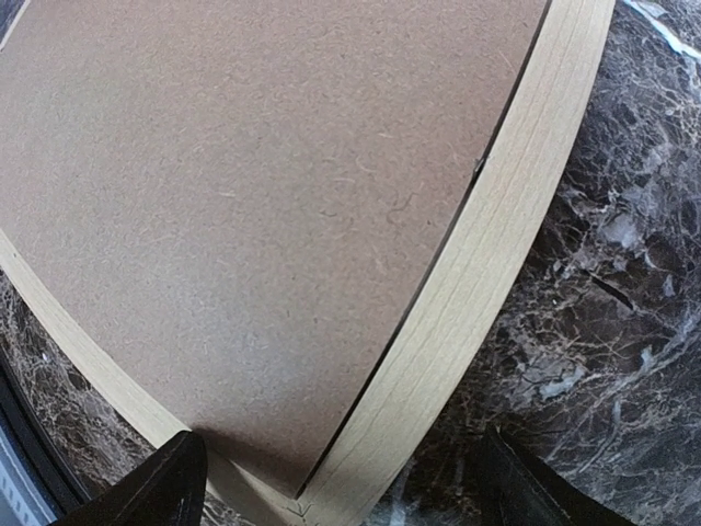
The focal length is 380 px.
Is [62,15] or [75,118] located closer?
[75,118]

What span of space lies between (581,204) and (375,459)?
0.319 ft

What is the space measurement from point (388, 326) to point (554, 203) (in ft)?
0.20

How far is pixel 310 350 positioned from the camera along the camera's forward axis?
104 mm

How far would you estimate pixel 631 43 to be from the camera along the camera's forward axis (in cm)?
9.0

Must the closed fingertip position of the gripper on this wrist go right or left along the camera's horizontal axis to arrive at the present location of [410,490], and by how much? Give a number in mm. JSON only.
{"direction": "right", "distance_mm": 22}

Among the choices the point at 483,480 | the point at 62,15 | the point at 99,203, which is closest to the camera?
the point at 483,480

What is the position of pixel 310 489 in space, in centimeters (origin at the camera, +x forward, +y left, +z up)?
(10.3, 0.9, -7.1)

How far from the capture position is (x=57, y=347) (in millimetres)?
148

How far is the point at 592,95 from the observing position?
0.311ft

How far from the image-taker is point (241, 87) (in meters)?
0.12

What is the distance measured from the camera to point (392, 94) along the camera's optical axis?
0.341 feet

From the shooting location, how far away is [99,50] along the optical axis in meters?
0.14

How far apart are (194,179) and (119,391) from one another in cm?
8.4

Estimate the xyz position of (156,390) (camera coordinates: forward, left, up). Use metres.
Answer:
(0.115, 0.064, -0.044)

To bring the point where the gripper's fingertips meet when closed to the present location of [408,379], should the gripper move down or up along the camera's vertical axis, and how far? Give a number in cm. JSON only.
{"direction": "up", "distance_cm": 2.0}

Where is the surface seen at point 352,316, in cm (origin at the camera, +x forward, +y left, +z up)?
(10.2, -0.3, -1.4)

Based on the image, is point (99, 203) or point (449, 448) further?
point (99, 203)

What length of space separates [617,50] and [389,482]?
0.534 ft

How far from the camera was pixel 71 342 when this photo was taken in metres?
0.13

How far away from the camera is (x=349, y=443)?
10.1 centimetres

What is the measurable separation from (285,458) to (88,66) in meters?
0.20

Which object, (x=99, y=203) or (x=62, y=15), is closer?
(x=99, y=203)

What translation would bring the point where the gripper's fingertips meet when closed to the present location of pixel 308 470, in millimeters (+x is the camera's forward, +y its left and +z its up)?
(9, 10, -12)

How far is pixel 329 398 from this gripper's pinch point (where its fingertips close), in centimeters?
1.6

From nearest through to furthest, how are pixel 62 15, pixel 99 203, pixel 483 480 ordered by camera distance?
1. pixel 483 480
2. pixel 99 203
3. pixel 62 15
